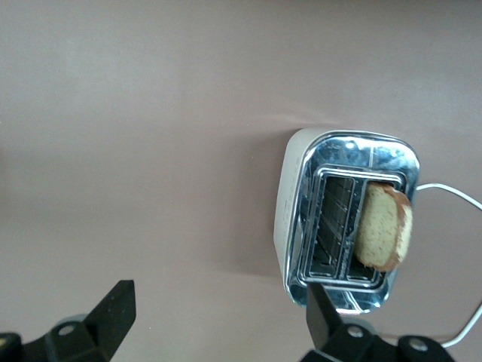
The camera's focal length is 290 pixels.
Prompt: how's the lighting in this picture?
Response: it's fairly dim and uneven, with soft shadows and some bright reflections on the shiny metal.

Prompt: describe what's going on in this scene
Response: a toaster with a shiny metal top sits on a plain, pale surface, with a slice of bread sticking out of one slot and the other slot empty. a white cord runs off to the right, and two black gripper fingers reach in from the bottom of the view.

Prompt: Give an estimate of the overall length of the brown bread @ (x=384, y=226).
Response: 0.103 metres.

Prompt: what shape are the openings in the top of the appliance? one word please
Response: rectangular

Prompt: Estimate the true distance between the brown bread @ (x=384, y=226) and the cream toaster @ (x=295, y=197).
Response: 0.111 metres.

